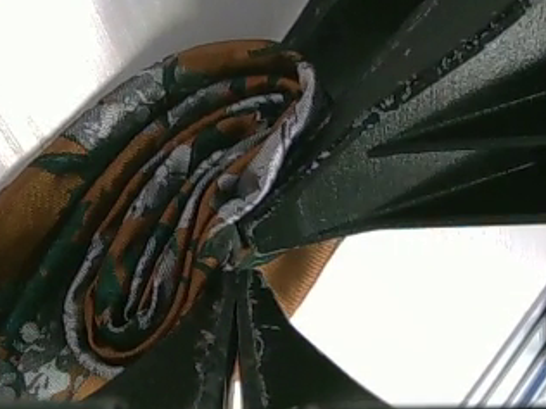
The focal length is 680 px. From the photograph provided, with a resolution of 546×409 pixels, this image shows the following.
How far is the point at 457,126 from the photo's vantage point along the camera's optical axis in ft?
0.420

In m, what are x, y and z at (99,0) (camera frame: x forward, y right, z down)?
(0.136, -0.036, -0.042)

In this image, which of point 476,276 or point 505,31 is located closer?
point 505,31

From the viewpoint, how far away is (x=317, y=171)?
12.6 cm

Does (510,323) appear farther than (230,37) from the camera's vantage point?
Yes

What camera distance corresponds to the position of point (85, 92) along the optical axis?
139 mm

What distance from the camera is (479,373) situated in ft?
1.142

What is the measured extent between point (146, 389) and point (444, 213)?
0.077 metres

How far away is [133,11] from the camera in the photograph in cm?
14.2

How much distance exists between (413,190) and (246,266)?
0.121 feet

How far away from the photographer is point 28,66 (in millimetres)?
128

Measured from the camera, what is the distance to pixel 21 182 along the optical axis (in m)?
0.130

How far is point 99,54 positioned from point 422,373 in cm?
21.8

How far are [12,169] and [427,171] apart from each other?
0.268 ft

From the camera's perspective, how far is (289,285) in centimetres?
19.0

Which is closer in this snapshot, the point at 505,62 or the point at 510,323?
the point at 505,62

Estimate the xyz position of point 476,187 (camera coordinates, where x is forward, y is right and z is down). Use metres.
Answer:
(0.139, 0.041, -0.004)

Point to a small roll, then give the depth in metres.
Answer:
(182,201), 0.138 metres
